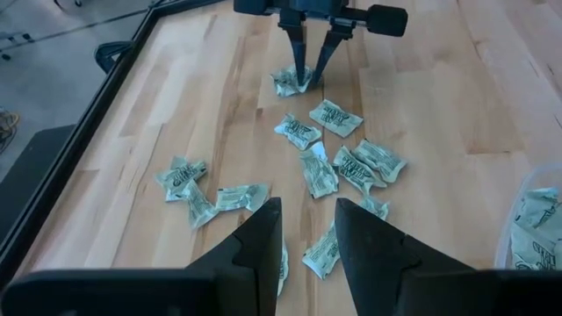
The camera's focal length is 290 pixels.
Projected onto the approach axis, the distance from the fingertips to the packet at (290, 83) comes to 0.287 m.
In the plane normal to the approach direction, the tool must move to align with the packet at (290, 83) by 0.003 m left and 0.023 m up.
